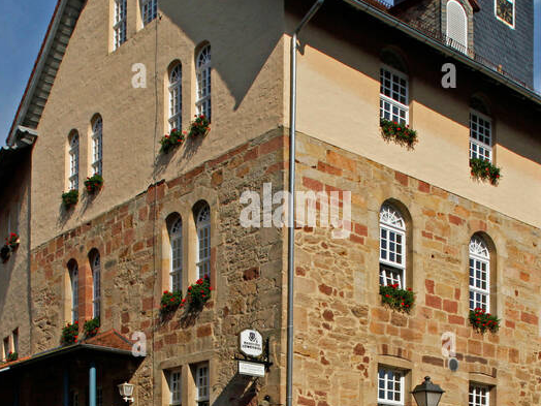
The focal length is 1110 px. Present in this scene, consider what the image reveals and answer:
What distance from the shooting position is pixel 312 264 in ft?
66.5

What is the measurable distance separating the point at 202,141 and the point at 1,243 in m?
14.6

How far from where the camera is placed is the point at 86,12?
96.2 ft

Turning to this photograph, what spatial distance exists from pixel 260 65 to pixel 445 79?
4.79 metres

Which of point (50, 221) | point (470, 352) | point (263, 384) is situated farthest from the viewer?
point (50, 221)

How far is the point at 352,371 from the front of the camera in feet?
67.8

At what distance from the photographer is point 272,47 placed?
69.1ft

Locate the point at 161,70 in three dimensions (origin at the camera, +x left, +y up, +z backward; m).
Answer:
(2.43, 2.94, -25.01)

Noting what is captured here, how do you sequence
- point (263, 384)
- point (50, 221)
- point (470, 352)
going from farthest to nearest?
point (50, 221) > point (470, 352) > point (263, 384)

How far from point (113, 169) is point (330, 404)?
920 cm

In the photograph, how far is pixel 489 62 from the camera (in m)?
30.8

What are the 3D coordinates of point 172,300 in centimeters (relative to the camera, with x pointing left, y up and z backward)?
(201, -200, -2287)

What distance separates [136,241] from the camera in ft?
81.3

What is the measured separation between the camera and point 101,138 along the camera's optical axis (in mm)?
27685

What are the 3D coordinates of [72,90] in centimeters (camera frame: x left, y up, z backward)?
(518, 294, -2940)

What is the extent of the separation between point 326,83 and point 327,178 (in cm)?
189

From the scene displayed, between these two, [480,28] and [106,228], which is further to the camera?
[480,28]

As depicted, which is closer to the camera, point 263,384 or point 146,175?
point 263,384

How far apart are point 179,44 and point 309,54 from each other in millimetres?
4241

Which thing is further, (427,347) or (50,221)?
(50,221)

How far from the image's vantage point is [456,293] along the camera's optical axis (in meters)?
23.5

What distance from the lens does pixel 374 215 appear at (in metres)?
21.8

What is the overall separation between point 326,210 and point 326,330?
225cm
